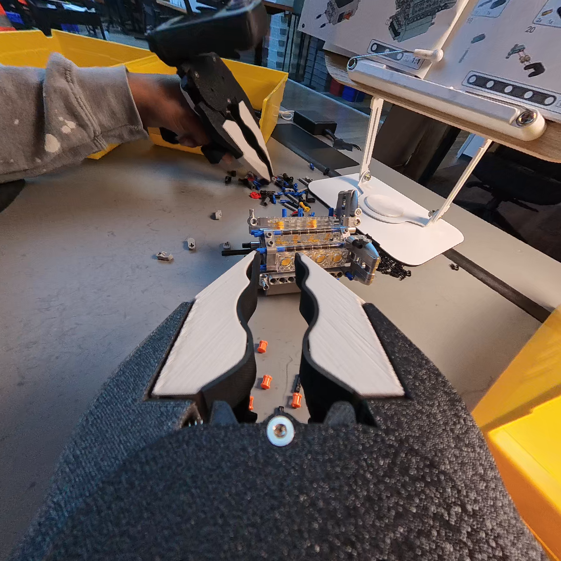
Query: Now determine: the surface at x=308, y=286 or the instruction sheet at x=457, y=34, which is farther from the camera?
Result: The instruction sheet at x=457, y=34.
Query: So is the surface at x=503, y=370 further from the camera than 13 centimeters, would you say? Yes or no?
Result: Yes.
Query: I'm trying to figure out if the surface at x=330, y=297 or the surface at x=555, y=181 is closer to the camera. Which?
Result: The surface at x=330, y=297.
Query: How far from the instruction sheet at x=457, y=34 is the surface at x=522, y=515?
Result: 37.4 centimeters.
